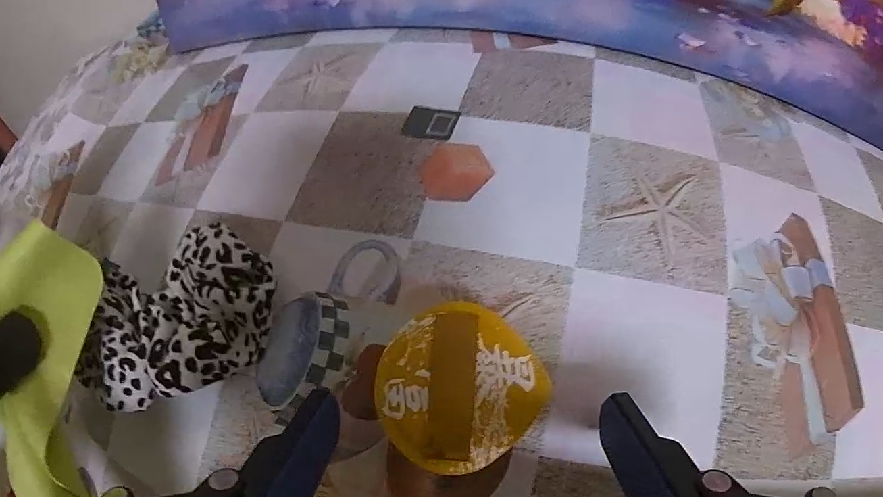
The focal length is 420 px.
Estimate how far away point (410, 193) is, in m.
0.168
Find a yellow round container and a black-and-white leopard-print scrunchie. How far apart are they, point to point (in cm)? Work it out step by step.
Yellow round container: pixel (509, 387), depth ~ 11.7 cm
Black-and-white leopard-print scrunchie: pixel (182, 339), depth ~ 12.1 cm
Gap across the image ~ 11.3 cm
Depth gap = 12.1 - 11.7 = 0.4 cm
Total distance = sqrt(gap across the image**2 + depth gap**2) = sqrt(11.3**2 + 0.4**2) = 11.3 cm
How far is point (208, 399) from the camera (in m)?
0.141
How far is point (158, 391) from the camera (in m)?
0.116
